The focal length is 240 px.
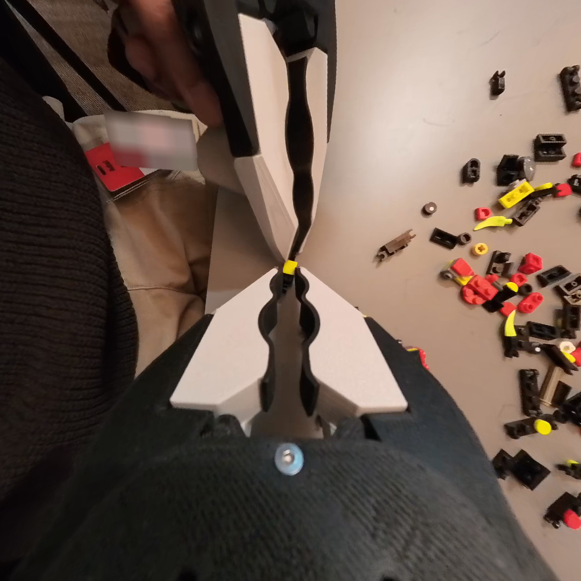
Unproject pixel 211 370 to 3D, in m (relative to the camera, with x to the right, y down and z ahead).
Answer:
(-0.024, 0.024, 0.073)

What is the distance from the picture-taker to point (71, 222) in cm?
15.5

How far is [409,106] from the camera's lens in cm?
16.8

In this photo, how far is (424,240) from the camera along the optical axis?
0.163 metres

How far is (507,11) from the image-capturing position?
16.9 centimetres

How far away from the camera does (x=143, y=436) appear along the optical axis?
0.187 ft

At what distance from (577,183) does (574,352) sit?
0.109 meters

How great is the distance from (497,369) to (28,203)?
301mm

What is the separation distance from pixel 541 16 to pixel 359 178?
0.549 ft

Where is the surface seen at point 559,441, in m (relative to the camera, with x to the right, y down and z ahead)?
(0.170, 0.095, 0.154)

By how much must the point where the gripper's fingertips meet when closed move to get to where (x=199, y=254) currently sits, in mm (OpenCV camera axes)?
(-92, -22, 95)

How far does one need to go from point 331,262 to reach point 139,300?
0.556 feet

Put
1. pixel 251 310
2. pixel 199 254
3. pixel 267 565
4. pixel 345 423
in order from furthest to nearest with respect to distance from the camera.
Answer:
pixel 199 254
pixel 251 310
pixel 345 423
pixel 267 565

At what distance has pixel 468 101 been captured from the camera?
167 mm

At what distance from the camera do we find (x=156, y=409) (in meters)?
0.063

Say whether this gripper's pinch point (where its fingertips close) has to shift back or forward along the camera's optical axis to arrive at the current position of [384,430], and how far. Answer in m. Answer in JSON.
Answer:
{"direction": "back", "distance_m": 0.094}

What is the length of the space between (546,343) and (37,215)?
12.58 inches

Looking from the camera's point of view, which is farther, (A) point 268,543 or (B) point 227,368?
(B) point 227,368

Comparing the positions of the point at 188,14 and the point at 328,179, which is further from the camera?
the point at 328,179

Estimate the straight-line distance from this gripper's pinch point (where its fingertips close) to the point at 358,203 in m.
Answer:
0.066

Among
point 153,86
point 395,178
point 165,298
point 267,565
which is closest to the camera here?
point 267,565

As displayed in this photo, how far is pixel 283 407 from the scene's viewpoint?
0.526ft

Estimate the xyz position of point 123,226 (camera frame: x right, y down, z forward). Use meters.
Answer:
(-0.149, -0.057, 0.217)

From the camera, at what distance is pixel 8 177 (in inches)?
5.23

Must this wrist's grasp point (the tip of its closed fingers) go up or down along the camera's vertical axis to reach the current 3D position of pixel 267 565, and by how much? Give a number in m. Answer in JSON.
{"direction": "down", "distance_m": 0.057}

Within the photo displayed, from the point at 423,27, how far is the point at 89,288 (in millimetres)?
290

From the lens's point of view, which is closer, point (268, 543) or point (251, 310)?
point (268, 543)
